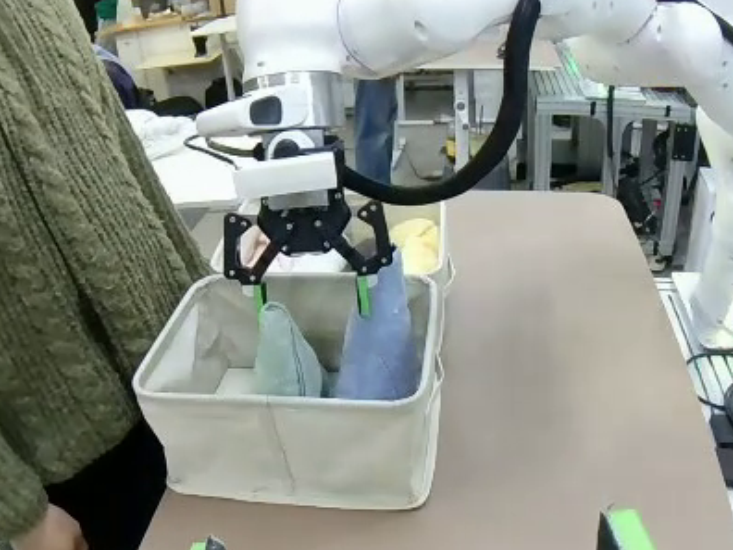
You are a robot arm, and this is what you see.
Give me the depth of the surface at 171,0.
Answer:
Roughly 435.0 cm.
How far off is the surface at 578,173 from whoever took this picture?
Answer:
Estimated at 320.7 cm.
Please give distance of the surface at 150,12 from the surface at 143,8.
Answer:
~7.2 cm
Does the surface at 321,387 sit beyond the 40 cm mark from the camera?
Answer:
Yep.
